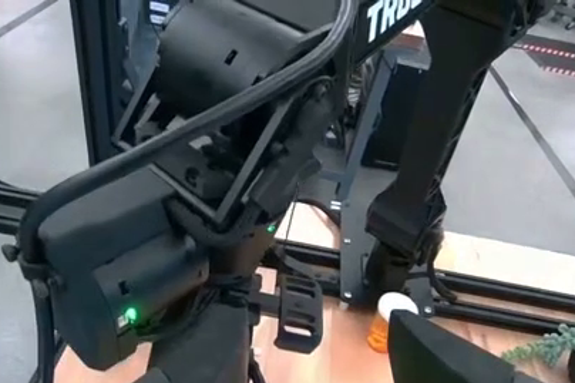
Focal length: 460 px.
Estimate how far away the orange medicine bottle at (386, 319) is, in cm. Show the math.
True size: about 7.6 cm
Opposite edges: (368, 343), (405, 296)
Size in pixels = sqrt((405 - 368)^2 + (343 - 296)^2) = 60 px
Depth = focal length * true size / size in pixels = 460 * 7.6 / 60 = 58.3 cm
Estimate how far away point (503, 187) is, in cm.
243.9
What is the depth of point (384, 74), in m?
2.089
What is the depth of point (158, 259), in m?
0.196
